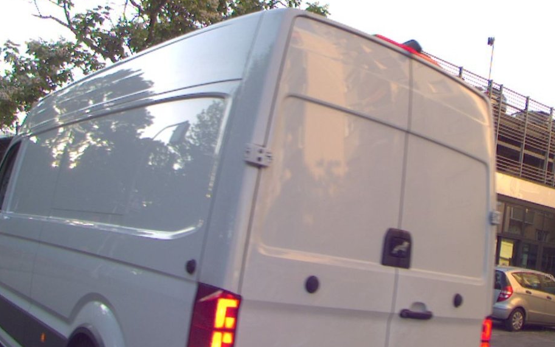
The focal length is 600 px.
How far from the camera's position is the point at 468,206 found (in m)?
3.26

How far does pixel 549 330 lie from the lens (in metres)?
14.4

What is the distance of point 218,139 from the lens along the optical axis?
8.92 feet

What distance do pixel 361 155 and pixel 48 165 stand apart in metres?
2.96

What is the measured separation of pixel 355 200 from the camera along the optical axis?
9.05 ft

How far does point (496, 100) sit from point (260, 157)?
1.67 m

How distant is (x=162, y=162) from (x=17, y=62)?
14698mm

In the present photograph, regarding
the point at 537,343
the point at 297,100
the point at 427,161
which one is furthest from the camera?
the point at 537,343

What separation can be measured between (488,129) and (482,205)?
1.40ft

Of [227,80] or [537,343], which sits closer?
[227,80]

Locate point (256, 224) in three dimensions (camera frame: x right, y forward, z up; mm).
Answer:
(-84, 2504, -203)

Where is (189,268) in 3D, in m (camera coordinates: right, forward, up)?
(-0.38, 2.61, -0.39)

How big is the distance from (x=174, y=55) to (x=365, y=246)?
4.78 ft

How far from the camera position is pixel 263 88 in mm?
2594

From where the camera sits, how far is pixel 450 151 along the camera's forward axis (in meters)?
3.17

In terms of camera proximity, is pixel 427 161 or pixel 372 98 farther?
pixel 427 161

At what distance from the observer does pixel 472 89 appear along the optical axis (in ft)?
11.1

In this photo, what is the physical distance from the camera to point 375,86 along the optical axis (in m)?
2.88

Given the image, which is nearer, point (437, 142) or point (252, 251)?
point (252, 251)

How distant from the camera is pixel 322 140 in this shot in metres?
2.70

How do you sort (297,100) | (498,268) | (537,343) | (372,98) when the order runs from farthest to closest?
(537,343) → (498,268) → (372,98) → (297,100)

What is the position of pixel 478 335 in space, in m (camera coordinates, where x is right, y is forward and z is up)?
(1.14, 3.25, -0.87)

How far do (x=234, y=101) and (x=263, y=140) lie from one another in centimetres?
26
